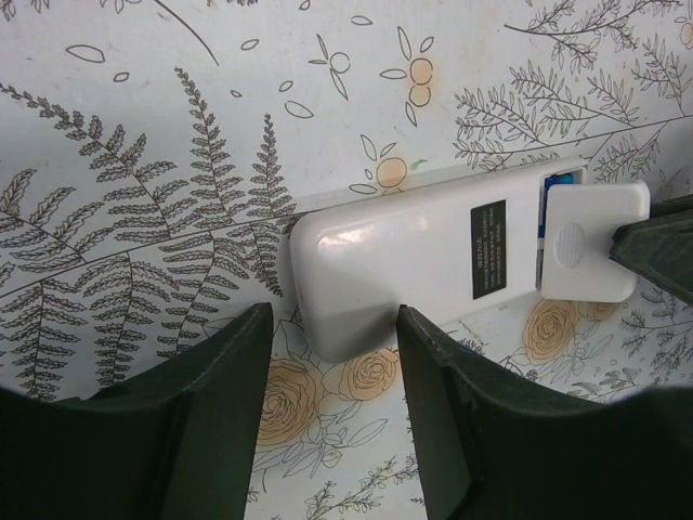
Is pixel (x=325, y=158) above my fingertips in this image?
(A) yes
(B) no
A
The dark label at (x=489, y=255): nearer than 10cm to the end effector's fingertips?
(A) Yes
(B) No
A
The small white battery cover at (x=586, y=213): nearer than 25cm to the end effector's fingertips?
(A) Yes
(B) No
A
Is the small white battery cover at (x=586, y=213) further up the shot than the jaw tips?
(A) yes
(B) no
A
